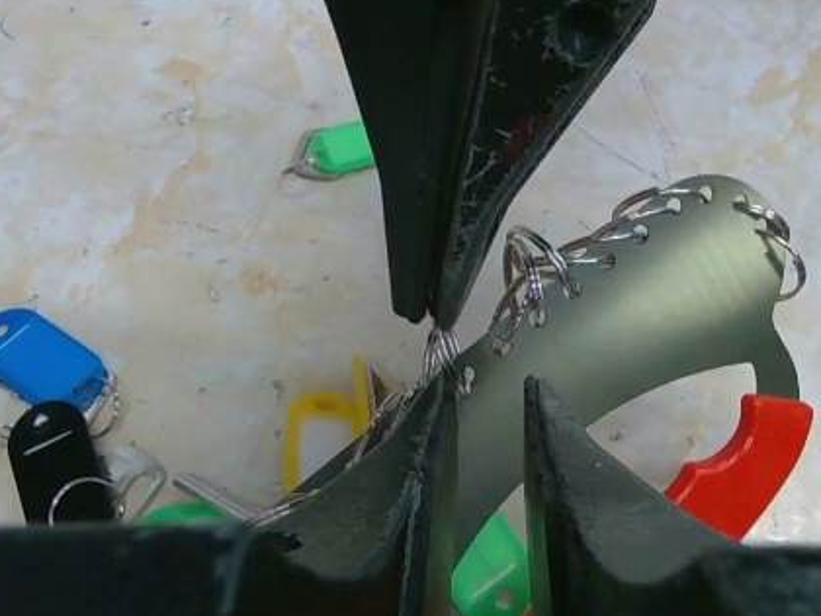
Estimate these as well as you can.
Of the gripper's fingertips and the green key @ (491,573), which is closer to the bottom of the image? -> the green key @ (491,573)
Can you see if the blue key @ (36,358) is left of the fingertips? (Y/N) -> Y
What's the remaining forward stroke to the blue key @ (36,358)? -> 5 cm
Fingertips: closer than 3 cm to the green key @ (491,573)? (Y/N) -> N
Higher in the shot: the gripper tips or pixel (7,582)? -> the gripper tips
